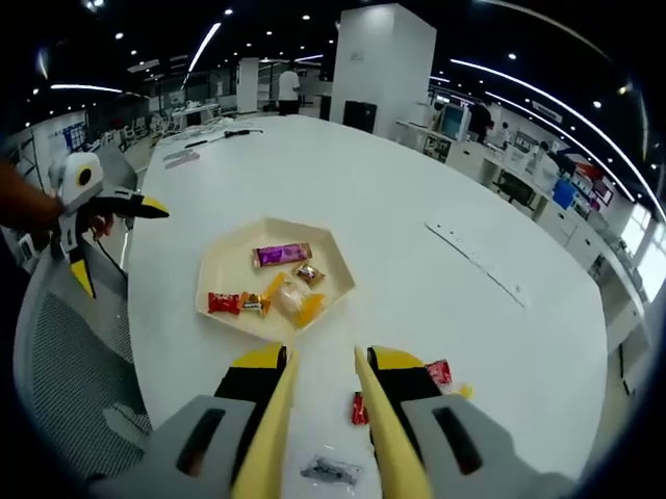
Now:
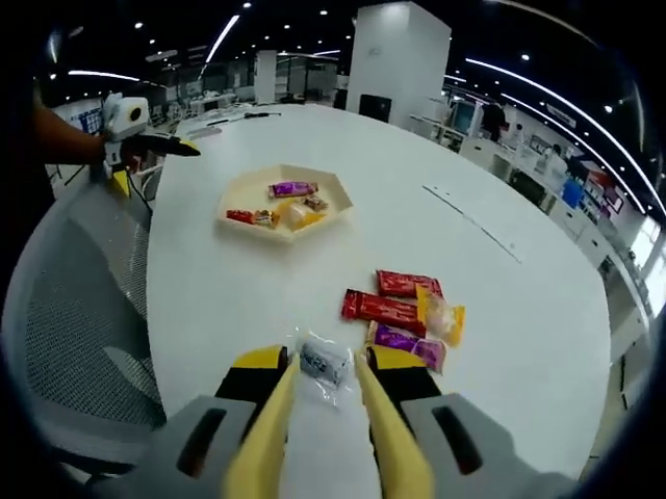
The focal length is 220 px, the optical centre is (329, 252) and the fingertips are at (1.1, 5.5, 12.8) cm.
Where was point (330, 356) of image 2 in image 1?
[344, 465]
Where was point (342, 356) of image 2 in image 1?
[356, 464]
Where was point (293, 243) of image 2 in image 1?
[290, 342]
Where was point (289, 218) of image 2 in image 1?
[282, 306]
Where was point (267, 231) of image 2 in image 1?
[258, 326]
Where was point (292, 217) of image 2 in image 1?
[286, 306]
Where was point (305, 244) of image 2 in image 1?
[304, 340]
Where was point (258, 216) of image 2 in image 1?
[246, 302]
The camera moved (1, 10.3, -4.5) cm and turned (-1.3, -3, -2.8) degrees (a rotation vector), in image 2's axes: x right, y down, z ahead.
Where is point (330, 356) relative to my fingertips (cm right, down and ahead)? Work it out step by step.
In image 1: (344, 465)
Lens distortion: too large to triangulate
Depth ≈ 18.1 cm
Right of the camera ≈ 0.1 cm
Down from the camera ≈ 9.2 cm
From the fingertips = (right, down, depth) - fingertips = (0.1, 9.2, 18.1) - (1.1, 5.5, 12.8) = (-1.0, 3.7, 5.3) cm
Between the fingers? no
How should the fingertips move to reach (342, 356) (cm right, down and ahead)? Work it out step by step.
In image 1: (356, 464)
Lens distortion: too large to triangulate
Depth ≈ 18.7 cm
Right of the camera ≈ 1.2 cm
Down from the camera ≈ 9.6 cm
From the fingertips = (right, down, depth) - fingertips = (1.2, 9.6, 18.7) - (1.1, 5.5, 12.8) = (0.1, 4.1, 5.9) cm
Between the fingers? no
